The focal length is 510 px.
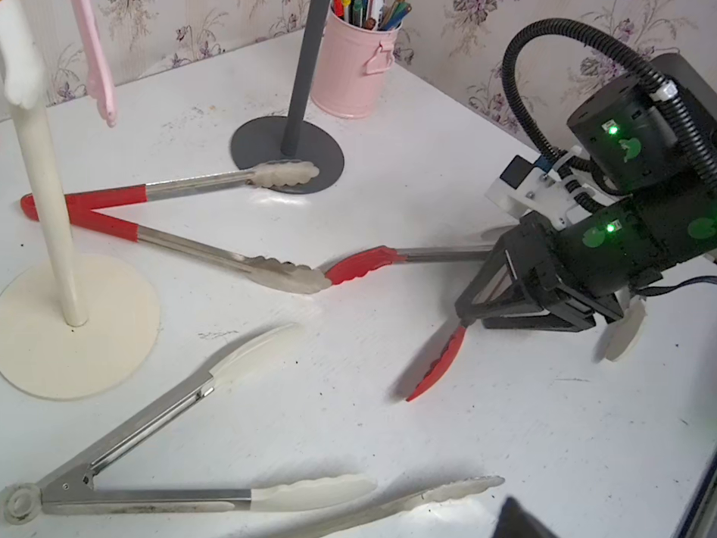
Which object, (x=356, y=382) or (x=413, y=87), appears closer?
(x=356, y=382)

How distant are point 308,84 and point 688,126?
334mm

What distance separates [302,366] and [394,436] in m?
0.09

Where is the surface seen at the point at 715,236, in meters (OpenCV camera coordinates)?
(0.221, -0.021, 0.386)

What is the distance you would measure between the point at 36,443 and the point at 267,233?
28.0 cm

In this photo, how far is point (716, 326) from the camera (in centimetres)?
62.7

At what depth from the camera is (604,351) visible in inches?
21.95

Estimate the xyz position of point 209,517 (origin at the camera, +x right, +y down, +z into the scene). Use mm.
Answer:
(-105, 160, 342)

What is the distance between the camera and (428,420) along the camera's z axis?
447 mm

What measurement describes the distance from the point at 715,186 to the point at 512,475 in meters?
0.23

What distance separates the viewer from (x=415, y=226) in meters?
0.59

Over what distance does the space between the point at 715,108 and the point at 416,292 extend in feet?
0.85

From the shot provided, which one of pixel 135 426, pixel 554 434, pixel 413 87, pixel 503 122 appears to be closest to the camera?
pixel 135 426

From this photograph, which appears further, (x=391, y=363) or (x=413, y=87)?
(x=413, y=87)

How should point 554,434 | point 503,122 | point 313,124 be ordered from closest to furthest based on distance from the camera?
point 554,434, point 313,124, point 503,122

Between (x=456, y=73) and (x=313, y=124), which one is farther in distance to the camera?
(x=456, y=73)

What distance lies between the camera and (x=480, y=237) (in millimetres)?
615

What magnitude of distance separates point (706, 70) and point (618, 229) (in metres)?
0.42

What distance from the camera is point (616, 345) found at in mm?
558

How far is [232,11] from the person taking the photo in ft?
2.44

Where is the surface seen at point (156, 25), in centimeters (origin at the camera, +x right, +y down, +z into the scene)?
(-28.0, -31.6, 65.2)

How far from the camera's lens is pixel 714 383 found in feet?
1.88

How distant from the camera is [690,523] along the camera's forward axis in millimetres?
466
